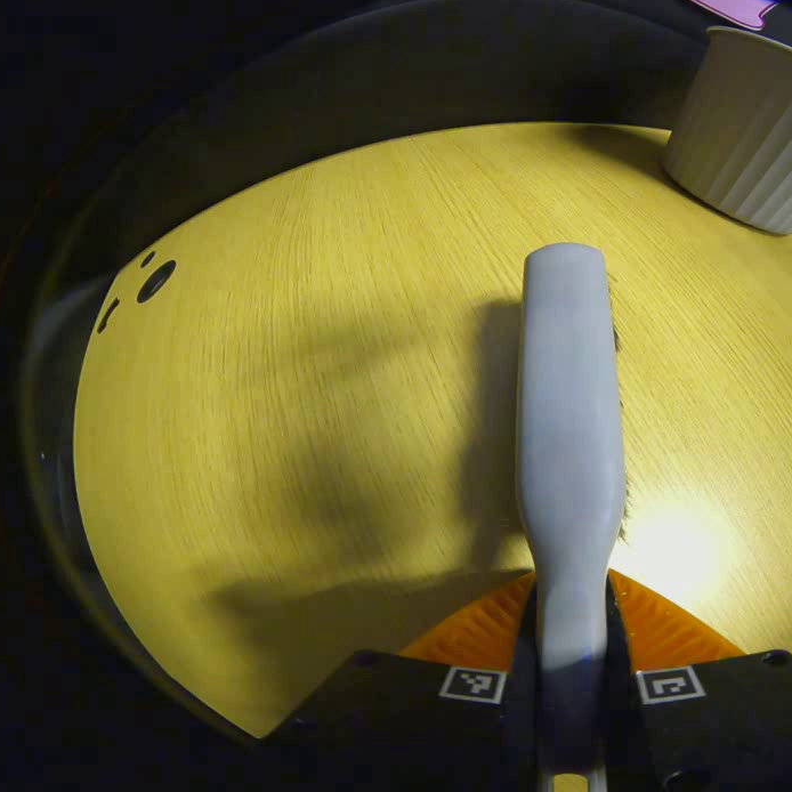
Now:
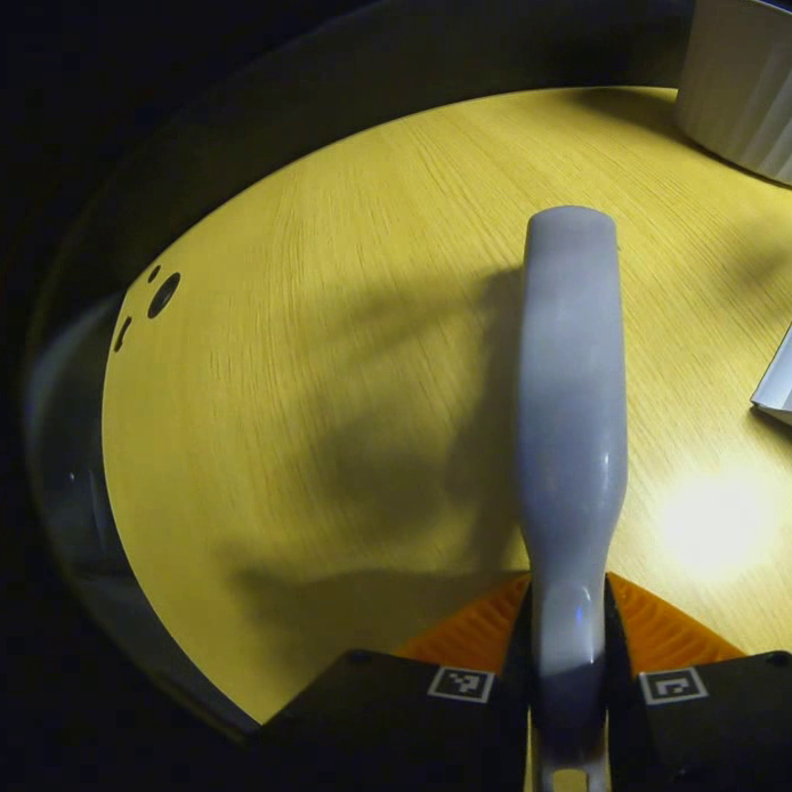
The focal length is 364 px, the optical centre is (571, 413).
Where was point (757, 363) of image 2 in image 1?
[732, 386]
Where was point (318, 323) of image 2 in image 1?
[325, 324]
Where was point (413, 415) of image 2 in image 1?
[419, 419]
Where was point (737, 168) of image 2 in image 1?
[716, 211]
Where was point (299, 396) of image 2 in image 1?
[299, 393]
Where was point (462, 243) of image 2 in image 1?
[471, 263]
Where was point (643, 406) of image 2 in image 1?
[635, 420]
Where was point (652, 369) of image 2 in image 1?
[643, 387]
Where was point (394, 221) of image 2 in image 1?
[404, 236]
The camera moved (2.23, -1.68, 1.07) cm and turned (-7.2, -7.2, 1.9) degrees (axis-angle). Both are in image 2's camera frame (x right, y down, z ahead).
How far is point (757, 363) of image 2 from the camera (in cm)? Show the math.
Match in image 1: (732, 386)
Lens distortion: too large to triangulate
Depth by eye ≈ 18.0 cm
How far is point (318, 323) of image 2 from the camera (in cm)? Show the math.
Match in image 1: (325, 324)
Lens distortion: too large to triangulate
Depth by eye ≈ 16.5 cm
